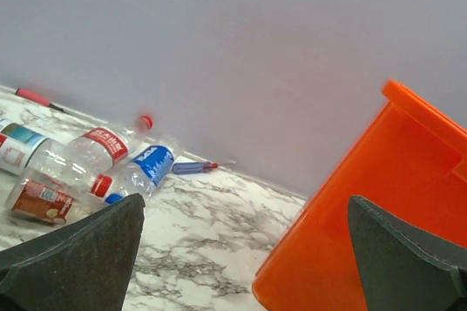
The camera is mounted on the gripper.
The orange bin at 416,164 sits 31 cm from the gripper's fingertips.
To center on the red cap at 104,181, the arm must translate left.
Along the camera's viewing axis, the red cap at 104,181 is 50 cm out.
